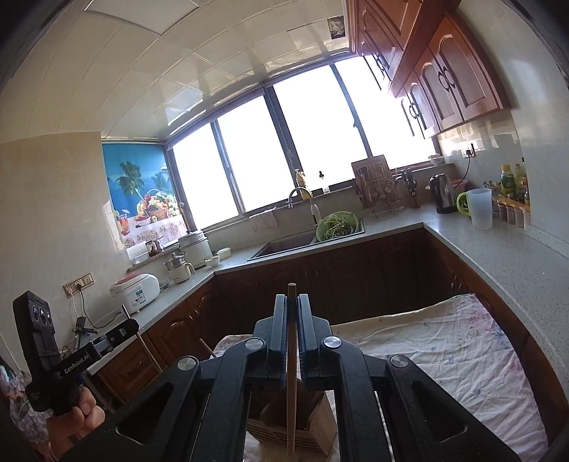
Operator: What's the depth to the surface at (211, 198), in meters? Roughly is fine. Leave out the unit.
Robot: 2.21
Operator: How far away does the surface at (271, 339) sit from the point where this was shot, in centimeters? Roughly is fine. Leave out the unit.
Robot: 8
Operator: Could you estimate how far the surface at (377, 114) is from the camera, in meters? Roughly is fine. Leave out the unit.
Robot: 1.54
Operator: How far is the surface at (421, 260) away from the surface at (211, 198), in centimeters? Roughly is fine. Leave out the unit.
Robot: 203
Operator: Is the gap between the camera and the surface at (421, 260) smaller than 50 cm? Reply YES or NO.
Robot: NO.
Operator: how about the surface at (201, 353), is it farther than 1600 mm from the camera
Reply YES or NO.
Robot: NO.
